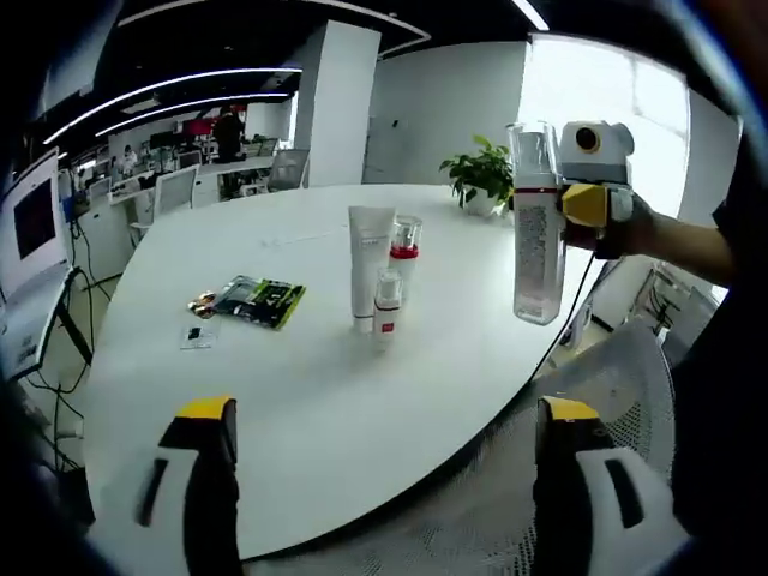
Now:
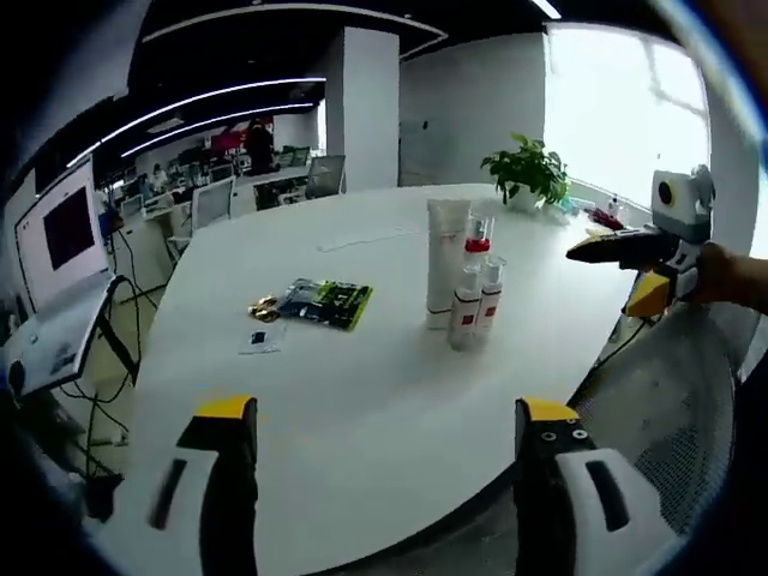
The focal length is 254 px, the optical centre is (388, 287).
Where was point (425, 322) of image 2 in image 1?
[352, 325]
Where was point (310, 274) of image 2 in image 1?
[250, 271]
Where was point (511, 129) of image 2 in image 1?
[477, 132]
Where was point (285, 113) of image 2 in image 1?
[259, 101]
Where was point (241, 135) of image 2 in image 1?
[213, 121]
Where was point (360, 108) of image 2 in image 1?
[332, 102]
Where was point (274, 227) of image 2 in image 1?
[226, 221]
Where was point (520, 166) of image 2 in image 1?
[480, 170]
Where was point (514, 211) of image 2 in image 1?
[469, 215]
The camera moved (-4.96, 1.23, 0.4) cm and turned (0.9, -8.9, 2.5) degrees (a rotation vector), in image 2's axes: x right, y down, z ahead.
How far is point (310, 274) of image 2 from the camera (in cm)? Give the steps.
In image 1: (250, 271)
Lens distortion: too large to triangulate
Depth by eye ≈ 50.8 cm
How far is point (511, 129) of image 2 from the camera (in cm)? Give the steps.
In image 1: (477, 132)
Lens distortion: too large to triangulate
Depth by eye ≈ 208.1 cm
